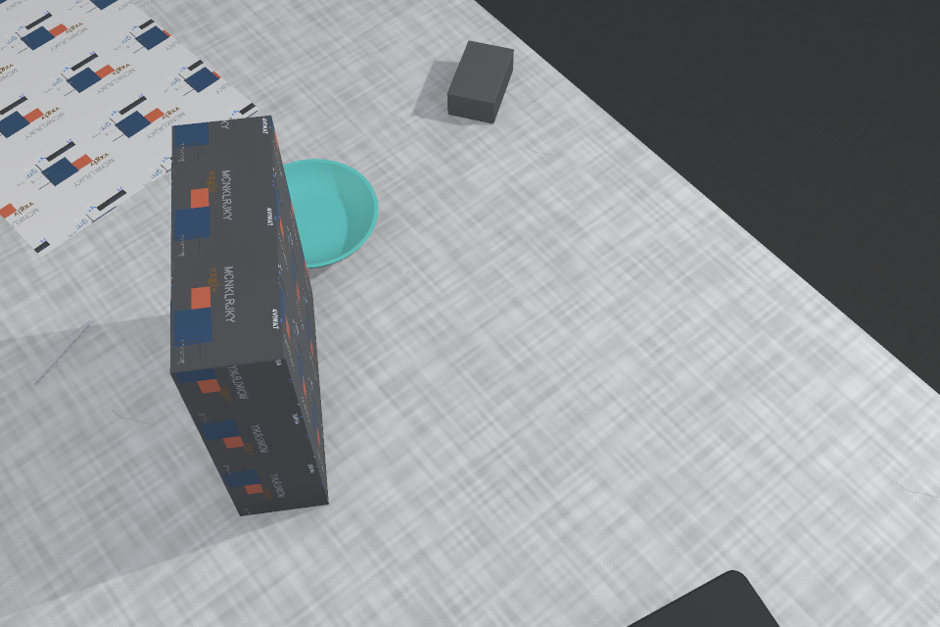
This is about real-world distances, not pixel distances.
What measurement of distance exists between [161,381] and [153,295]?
74 mm

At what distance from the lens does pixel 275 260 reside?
0.580 metres

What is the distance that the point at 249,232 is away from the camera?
59.0 cm

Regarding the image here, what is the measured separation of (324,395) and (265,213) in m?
0.192

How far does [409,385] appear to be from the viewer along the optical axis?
75.7cm

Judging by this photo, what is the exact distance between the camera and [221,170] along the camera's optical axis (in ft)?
2.013

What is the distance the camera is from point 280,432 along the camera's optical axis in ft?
2.018

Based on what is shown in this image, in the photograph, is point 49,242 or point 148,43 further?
point 148,43

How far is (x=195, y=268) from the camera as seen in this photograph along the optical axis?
1.895ft

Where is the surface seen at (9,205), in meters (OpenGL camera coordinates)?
(-0.357, 0.084, -0.843)

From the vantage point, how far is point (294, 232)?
0.697 meters

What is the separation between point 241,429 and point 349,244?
24.1cm

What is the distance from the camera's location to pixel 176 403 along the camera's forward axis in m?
0.751

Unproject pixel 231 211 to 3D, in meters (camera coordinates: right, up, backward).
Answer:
(-0.131, 0.056, -0.598)

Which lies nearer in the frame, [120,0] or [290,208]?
[290,208]

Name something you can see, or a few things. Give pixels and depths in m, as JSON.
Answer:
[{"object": "box", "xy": [245, 315], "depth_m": 0.562}]

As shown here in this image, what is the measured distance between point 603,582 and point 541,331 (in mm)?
187

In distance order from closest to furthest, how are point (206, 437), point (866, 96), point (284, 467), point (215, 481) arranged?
point (206, 437) < point (284, 467) < point (215, 481) < point (866, 96)
